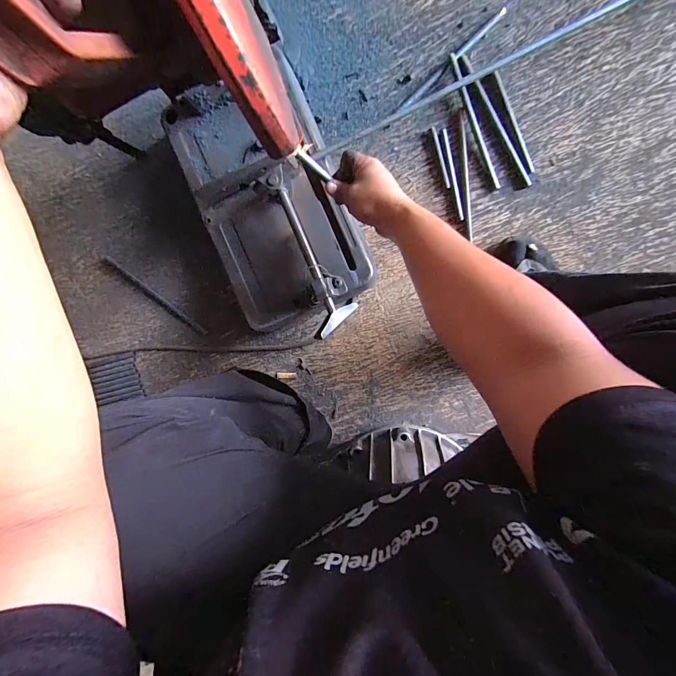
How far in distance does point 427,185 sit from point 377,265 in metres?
0.172

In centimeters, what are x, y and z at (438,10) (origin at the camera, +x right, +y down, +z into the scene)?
(18.0, -58.5, 58.6)

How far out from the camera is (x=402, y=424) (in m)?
0.662

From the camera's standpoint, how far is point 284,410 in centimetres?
53.2

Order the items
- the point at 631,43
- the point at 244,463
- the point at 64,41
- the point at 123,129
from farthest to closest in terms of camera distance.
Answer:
the point at 123,129 > the point at 631,43 > the point at 244,463 > the point at 64,41

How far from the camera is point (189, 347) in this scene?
71.4cm

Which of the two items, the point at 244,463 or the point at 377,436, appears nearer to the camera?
the point at 244,463

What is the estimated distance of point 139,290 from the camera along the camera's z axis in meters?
0.705

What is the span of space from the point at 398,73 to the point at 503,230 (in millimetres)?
347

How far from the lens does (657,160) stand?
56.3 centimetres

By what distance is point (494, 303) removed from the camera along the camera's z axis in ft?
0.900

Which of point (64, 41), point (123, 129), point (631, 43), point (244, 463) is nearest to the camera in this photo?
point (64, 41)

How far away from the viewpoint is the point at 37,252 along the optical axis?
19.7cm

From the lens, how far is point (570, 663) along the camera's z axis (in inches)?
4.35

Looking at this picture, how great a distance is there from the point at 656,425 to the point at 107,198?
913 millimetres

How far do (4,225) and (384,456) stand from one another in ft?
1.862

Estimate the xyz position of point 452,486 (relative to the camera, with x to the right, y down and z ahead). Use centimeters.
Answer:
(7.9, 10.3, 22.6)

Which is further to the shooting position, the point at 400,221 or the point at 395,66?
the point at 395,66

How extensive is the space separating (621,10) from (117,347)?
44.42 inches

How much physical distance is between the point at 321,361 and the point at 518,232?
17.52 inches

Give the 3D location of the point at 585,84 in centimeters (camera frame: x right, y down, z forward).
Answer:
(42.8, -43.9, 56.7)

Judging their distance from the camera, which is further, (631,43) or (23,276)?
(631,43)

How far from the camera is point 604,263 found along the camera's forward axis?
1.938 feet
